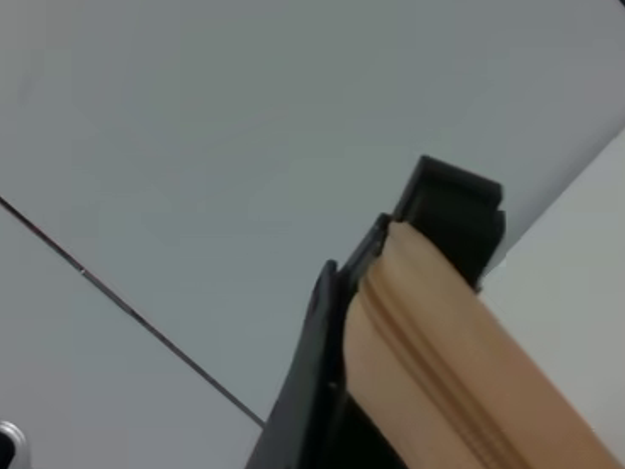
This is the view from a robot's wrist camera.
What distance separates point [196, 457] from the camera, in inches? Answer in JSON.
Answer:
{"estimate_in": 30.0}
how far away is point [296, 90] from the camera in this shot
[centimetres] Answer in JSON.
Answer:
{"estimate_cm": 70.8}
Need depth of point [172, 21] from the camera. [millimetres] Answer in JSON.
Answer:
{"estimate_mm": 676}
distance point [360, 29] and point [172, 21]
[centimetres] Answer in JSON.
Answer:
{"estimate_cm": 13.0}
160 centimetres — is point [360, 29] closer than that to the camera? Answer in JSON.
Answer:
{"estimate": true}
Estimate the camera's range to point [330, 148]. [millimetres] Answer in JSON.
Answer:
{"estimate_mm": 724}
